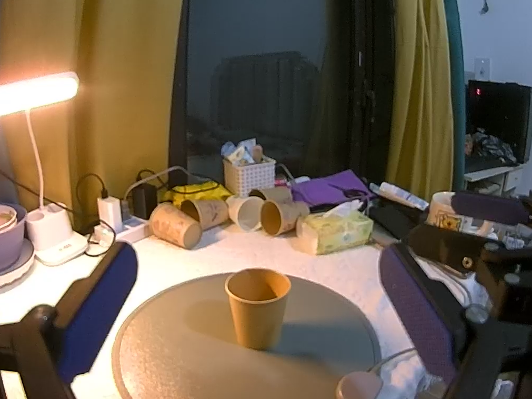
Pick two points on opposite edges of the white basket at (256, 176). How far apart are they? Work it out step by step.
Physical span ≈ 11.7 cm
Edges: (224, 178), (274, 175)
Span in pixels = √((274 - 224)² + (178 - 175)²) = 50 px
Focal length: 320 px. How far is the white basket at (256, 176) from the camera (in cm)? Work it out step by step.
Depth = focal length × physical span / span in pixels = 320 × 11.7 / 50 = 74.9 cm
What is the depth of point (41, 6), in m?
0.398
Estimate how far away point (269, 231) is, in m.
0.629
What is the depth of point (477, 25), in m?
1.671
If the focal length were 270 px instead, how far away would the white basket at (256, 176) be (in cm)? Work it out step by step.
Depth = focal length × physical span / span in pixels = 270 × 11.7 / 50 = 63.2 cm
